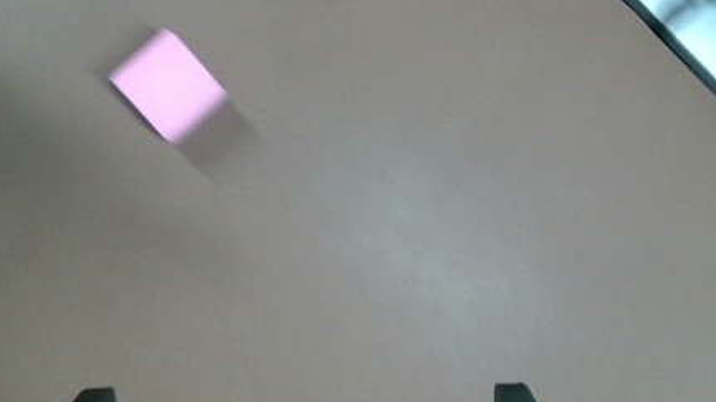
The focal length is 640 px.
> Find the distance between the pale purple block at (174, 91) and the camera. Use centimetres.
49.7 centimetres
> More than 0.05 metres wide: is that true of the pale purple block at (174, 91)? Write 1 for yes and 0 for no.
1
